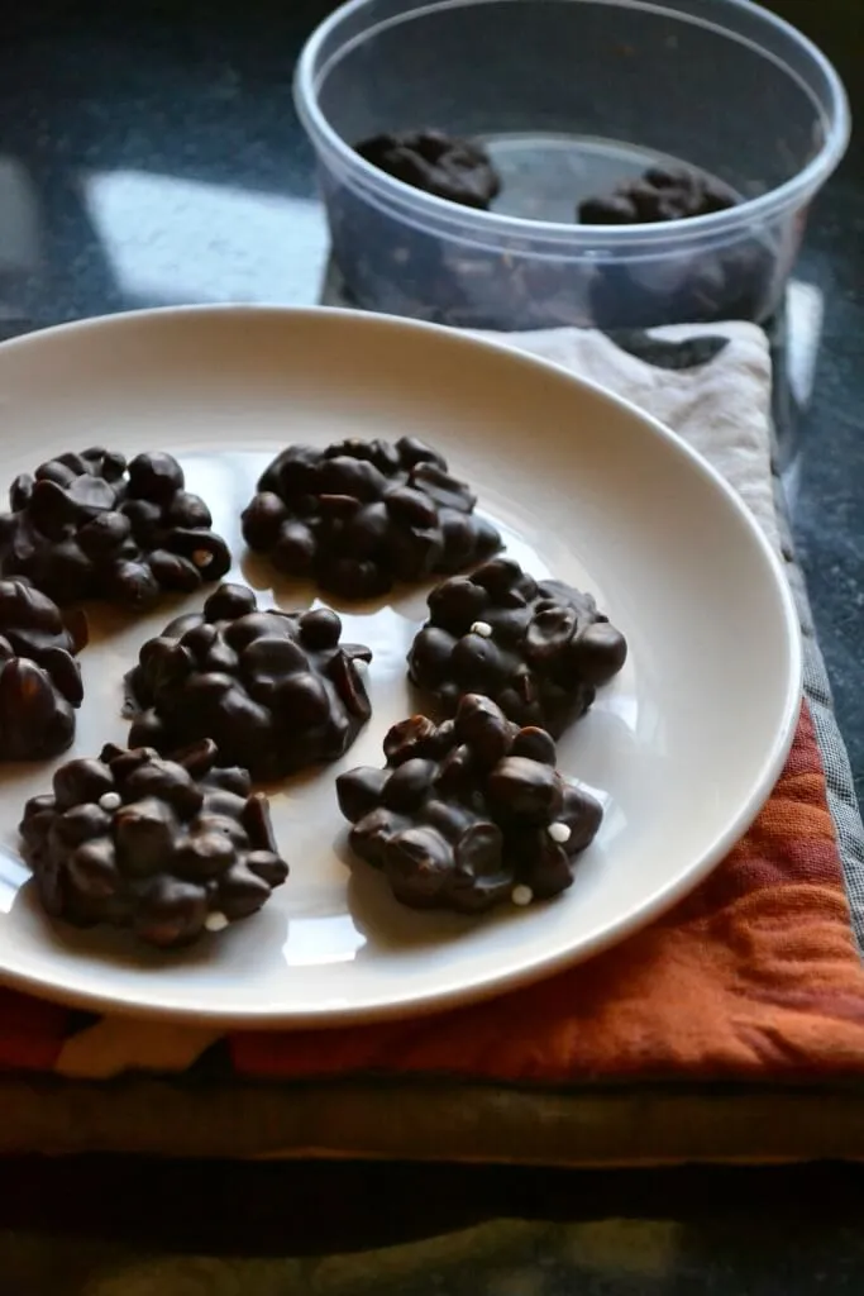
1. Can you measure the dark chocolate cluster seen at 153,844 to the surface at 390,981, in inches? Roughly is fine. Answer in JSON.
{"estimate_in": 2}
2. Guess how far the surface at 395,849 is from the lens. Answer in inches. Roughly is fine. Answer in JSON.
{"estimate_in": 17}
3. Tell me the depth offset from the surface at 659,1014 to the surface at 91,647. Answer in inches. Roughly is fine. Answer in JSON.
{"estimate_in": 3}
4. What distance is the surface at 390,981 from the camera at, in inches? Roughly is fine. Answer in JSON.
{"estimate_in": 17}
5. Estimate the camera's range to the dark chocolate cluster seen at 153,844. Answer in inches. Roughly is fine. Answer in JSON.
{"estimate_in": 16}
